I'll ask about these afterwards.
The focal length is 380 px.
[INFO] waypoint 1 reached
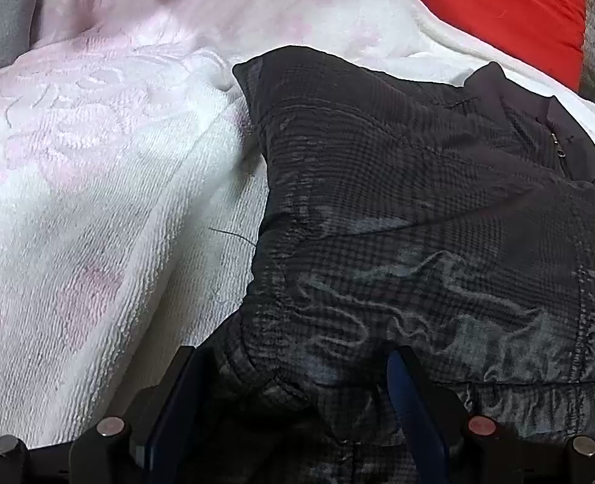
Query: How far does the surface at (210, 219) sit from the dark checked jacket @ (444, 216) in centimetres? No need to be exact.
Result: 11 cm
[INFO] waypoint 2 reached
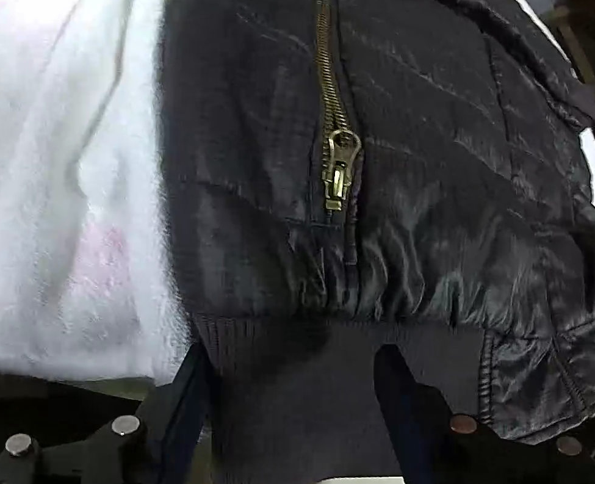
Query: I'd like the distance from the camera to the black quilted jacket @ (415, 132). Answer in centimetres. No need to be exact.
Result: 16 cm
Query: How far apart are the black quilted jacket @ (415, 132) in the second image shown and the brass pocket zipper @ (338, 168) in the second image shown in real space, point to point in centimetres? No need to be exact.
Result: 6 cm
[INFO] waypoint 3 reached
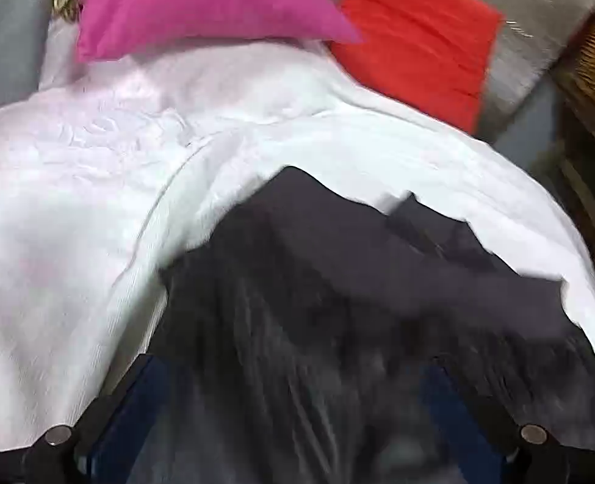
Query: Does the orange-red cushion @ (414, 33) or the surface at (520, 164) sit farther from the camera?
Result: The surface at (520, 164)
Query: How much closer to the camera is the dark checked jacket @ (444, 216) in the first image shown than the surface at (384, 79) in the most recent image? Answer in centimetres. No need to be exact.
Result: 53 cm
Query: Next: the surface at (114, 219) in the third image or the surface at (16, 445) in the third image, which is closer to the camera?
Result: The surface at (16, 445) in the third image
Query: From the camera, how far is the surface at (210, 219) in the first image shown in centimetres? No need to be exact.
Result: 18 cm
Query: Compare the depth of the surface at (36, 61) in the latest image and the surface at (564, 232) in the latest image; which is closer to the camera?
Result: The surface at (36, 61) in the latest image
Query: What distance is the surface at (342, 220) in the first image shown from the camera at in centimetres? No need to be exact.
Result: 13 cm
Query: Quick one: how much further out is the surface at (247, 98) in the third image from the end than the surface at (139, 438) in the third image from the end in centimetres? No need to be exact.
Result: 14 cm
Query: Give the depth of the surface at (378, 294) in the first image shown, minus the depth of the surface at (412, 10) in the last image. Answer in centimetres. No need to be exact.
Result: -55 cm
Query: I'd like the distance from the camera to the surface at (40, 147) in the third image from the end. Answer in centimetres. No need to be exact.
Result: 19 cm
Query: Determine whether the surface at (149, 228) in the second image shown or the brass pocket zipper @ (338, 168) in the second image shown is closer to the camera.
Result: The surface at (149, 228) in the second image shown
